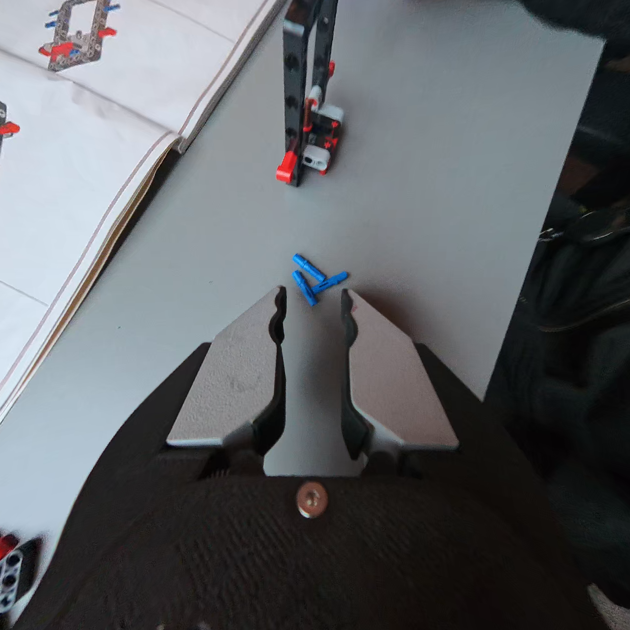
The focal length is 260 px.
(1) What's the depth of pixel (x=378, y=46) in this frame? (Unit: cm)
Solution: 20.6 cm
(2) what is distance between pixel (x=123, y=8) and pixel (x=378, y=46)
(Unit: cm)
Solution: 18.3 cm
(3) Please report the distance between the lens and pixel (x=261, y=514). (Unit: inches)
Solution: 1.9 in
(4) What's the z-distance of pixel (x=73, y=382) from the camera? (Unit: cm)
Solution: 14.4 cm
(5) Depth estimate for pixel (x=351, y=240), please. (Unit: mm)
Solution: 175 mm
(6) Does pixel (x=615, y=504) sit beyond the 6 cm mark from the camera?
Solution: Yes
